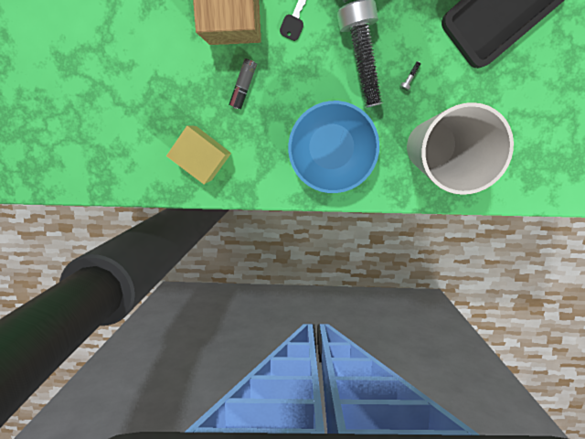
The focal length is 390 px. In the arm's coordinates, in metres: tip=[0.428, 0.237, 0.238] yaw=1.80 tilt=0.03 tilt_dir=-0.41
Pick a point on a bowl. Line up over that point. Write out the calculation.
Bowl: at (334, 146)
Going straight down, the gripper lands at: (308, 199)
Offset right in the image ≈ 0.027 m
Offset up in the image ≈ 0.059 m
Image right, in the arm's axes = (cos(yaw), sin(yaw)) = (cos(1.80), sin(1.80)) = (-0.227, 0.974)
Image up, in the arm's axes = (-sin(yaw), cos(yaw)) = (-0.974, -0.227)
Move = offset right × image right + offset up × image up = 0.027 × (-0.227, 0.974) + 0.059 × (-0.974, -0.227) = (-0.064, 0.013) m
New position = tip + move = (0.428, 0.237) + (-0.064, 0.013) = (0.364, 0.250) m
Distance to move = √((-0.064)² + 0.013²) = 0.065 m
Lined up already (within 0.02 m)? 0.065 ≥ 0.02, so no
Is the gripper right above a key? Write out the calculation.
Key: at (292, 23)
Going straight down, the gripper lands at: (308, 199)
Offset right in the image ≈ -0.018 m
Offset up in the image ≈ 0.184 m
Image right, in the arm's axes = (cos(yaw), sin(yaw)) = (cos(1.80), sin(1.80)) = (-0.227, 0.974)
Image up, in the arm's axes = (-sin(yaw), cos(yaw)) = (-0.974, -0.227)
Move = offset right × image right + offset up × image up = -0.018 × (-0.227, 0.974) + 0.184 × (-0.974, -0.227) = (-0.175, -0.059) m
New position = tip + move = (0.428, 0.237) + (-0.175, -0.059) = (0.253, 0.178) m
Distance to move = √((-0.175)² + (-0.059)²) = 0.185 m
Lined up (within 0.02 m)? 0.185 ≥ 0.02, so no
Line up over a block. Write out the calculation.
Block: at (198, 154)
Going straight down, the gripper lands at: (308, 199)
Offset right in the image ≈ -0.114 m
Offset up in the image ≈ 0.053 m
Image right, in the arm's axes = (cos(yaw), sin(yaw)) = (cos(1.80), sin(1.80)) = (-0.227, 0.974)
Image up, in the arm's axes = (-sin(yaw), cos(yaw)) = (-0.974, -0.227)
Move = offset right × image right + offset up × image up = -0.114 × (-0.227, 0.974) + 0.053 × (-0.974, -0.227) = (-0.026, -0.123) m
New position = tip + move = (0.428, 0.237) + (-0.026, -0.123) = (0.402, 0.114) m
Distance to move = √((-0.026)² + (-0.123)²) = 0.126 m
Lined up already (within 0.02 m)? 0.126 ≥ 0.02, so no
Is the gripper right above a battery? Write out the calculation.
Battery: at (242, 83)
Going straight down, the gripper lands at: (308, 199)
Offset right in the image ≈ -0.070 m
Offset up in the image ≈ 0.124 m
Image right, in the arm's axes = (cos(yaw), sin(yaw)) = (cos(1.80), sin(1.80)) = (-0.227, 0.974)
Image up, in the arm's axes = (-sin(yaw), cos(yaw)) = (-0.974, -0.227)
Move = offset right × image right + offset up × image up = -0.070 × (-0.227, 0.974) + 0.124 × (-0.974, -0.227) = (-0.105, -0.096) m
New position = tip + move = (0.428, 0.237) + (-0.105, -0.096) = (0.323, 0.141) m
Distance to move = √((-0.105)² + (-0.096)²) = 0.142 m
Lined up (within 0.02 m)? 0.142 ≥ 0.02, so no
